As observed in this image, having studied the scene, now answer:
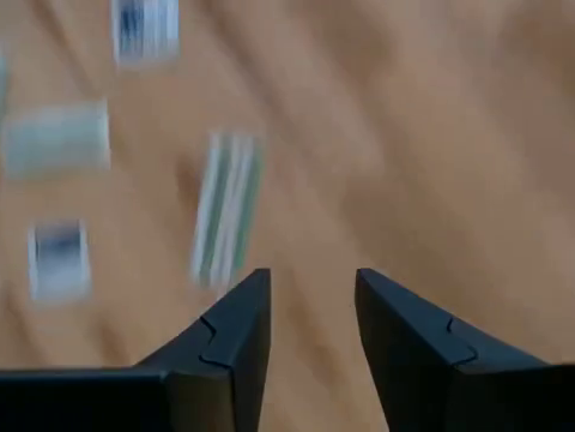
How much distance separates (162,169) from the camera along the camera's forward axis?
9.76 inches

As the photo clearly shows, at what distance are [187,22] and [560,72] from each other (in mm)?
217

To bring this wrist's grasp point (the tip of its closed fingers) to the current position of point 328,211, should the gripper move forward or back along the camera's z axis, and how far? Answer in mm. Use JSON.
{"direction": "forward", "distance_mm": 116}

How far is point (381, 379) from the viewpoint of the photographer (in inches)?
3.41

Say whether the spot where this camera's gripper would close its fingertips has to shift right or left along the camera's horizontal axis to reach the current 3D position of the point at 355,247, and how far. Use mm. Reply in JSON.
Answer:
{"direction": "right", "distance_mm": 29}

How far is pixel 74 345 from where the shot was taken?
258 millimetres

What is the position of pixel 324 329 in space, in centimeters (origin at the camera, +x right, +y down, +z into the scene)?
(2.1, 6.5, 22.3)

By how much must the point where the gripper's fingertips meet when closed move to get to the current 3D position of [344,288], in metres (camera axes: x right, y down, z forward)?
(0.023, 0.022, 0.112)

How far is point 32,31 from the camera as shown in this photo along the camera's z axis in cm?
27.3

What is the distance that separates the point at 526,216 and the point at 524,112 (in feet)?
0.180

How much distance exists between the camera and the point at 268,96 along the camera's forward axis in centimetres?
23.5

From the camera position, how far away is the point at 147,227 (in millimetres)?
249

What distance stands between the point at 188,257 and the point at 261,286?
161mm

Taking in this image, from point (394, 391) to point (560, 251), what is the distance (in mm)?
168

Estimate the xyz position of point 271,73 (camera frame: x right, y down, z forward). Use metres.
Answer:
(-0.010, -0.086, 0.235)

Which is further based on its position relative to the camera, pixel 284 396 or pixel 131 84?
pixel 131 84

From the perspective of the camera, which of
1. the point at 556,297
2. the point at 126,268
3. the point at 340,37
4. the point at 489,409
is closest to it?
the point at 489,409

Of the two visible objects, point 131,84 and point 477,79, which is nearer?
point 477,79

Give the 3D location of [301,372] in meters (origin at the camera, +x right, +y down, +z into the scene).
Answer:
(0.008, 0.091, 0.225)

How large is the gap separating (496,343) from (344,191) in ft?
0.531

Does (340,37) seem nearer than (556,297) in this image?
No

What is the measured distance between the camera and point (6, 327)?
270 mm

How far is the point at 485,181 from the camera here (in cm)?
20.7

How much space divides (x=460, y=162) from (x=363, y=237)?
6.6cm

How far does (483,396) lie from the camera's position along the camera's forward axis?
0.052 meters

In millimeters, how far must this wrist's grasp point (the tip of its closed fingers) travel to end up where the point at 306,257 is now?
118

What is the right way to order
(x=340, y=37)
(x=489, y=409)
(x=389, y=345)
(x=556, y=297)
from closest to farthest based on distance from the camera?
(x=489, y=409), (x=389, y=345), (x=556, y=297), (x=340, y=37)
